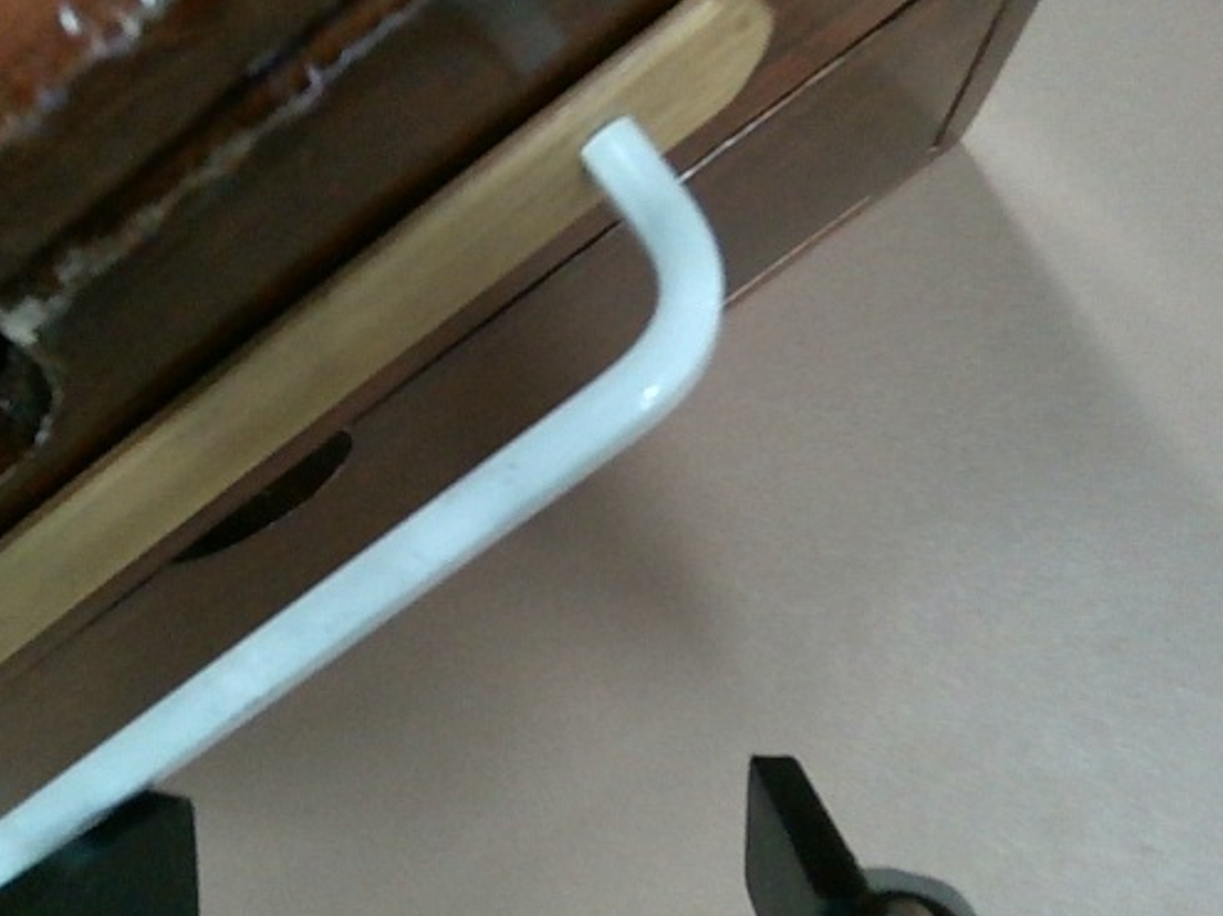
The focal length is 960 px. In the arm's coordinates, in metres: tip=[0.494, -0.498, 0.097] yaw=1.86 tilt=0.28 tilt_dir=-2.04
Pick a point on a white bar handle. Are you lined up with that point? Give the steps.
White bar handle: pixel (471, 521)
Spot straight below the gripper: (564, 707)
Gap right in the image ≈ 0.017 m, after correcting for the viewing angle (in raw pixels, the point is left of the landing spot)
Gap up in the image ≈ 0.047 m
Image right, in the arm's axes = (cos(yaw), sin(yaw)) = (cos(1.86), sin(1.86)) = (-0.285, 0.958)
Image up, in the arm's axes = (-sin(yaw), cos(yaw)) = (-0.958, -0.285)
Move = gap right × image right + gap up × image up = 0.017 × (-0.285, 0.958) + 0.047 × (-0.958, -0.285) = (-0.050, 0.003) m
Goal = tip + move = (0.494, -0.498) + (-0.050, 0.003) = (0.444, -0.495) m
Length of the move = √((-0.050)² + 0.003²) = 0.050 m
Lined up (within 0.02 m)? 0.050 ≥ 0.02, so no
